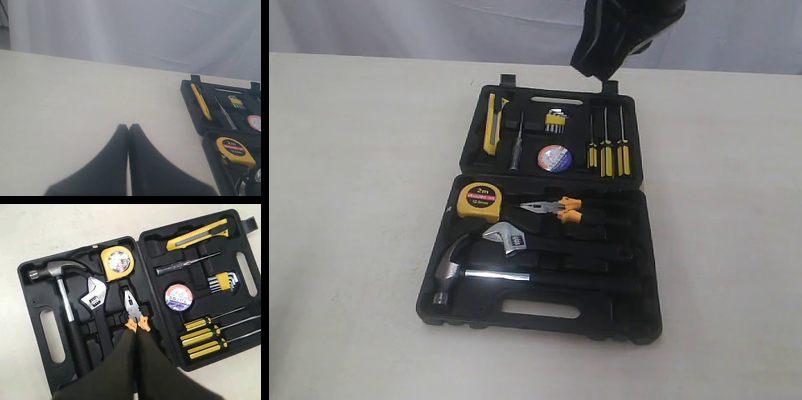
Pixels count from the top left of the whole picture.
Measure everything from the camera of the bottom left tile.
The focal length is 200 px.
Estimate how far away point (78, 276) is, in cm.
36.6
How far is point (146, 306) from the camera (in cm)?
38.1
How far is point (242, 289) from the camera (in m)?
0.40
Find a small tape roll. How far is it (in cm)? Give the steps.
Position in the image: (178, 297)
Opposite edges: (168, 287), (188, 307)
Apparent span = √((188 - 168)² + (307 - 287)²) = 28 px
Actual span ≈ 5.1 cm
Distance = focal length · actual span / apparent span = 200 · 5.1 / 28 = 36.4 cm
